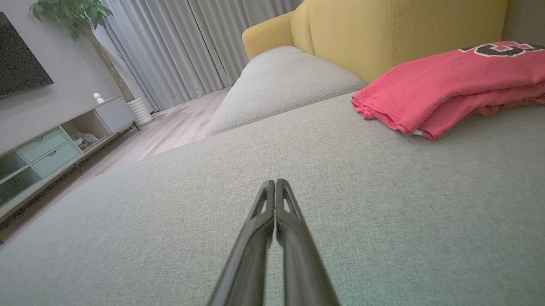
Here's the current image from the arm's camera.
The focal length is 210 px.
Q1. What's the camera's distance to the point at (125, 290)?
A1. 20.8 cm

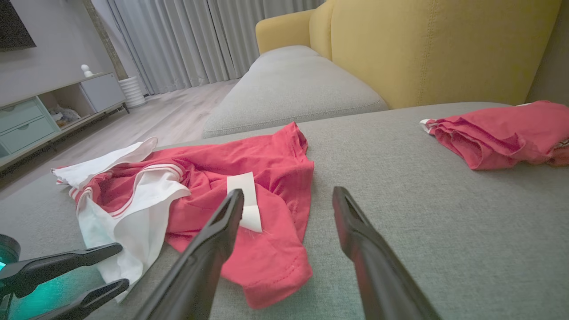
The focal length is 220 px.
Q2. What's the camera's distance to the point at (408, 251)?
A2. 16.9 cm

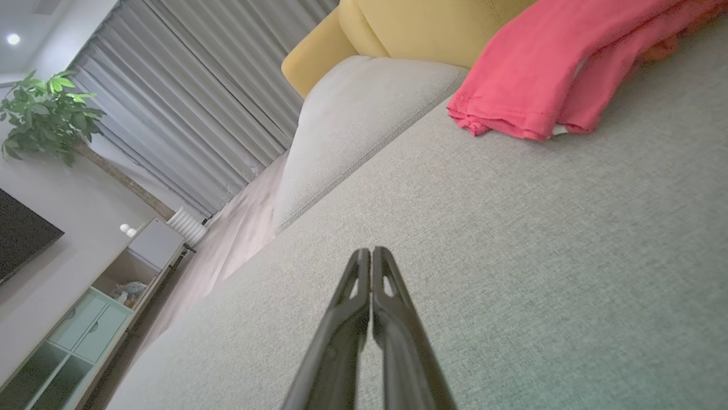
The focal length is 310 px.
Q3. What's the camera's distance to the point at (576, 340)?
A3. 13.6 cm

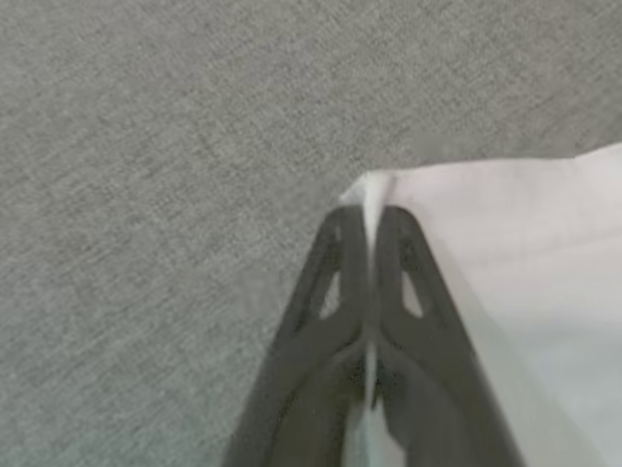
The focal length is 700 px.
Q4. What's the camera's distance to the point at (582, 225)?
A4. 13.1 cm

